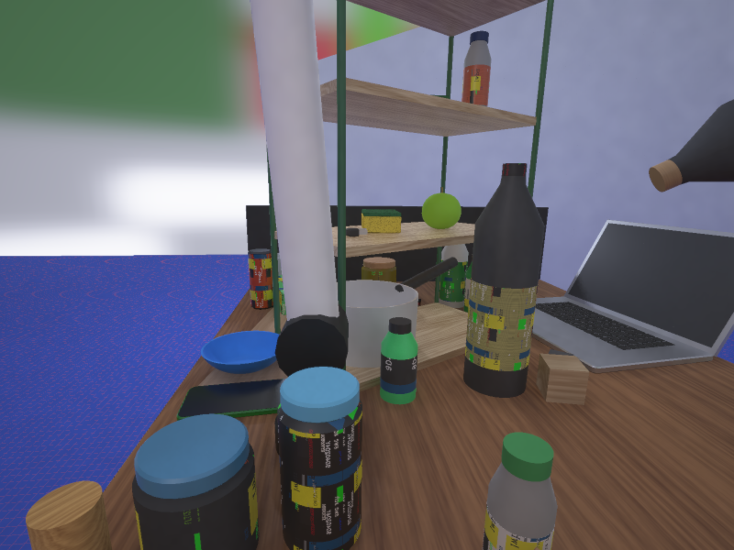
more distant of the spot at (220,519) / the spot at (427,425) = The spot at (427,425)
the bottle seen at (398,363) depth = 49.2 centimeters
the jar seen at (320,458) → the sponge seen at (381,221) length = 41.2 centimeters
